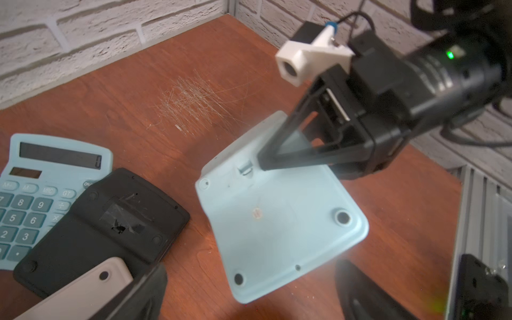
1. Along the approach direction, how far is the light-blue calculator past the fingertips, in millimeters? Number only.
140
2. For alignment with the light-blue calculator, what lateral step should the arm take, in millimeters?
left: 251
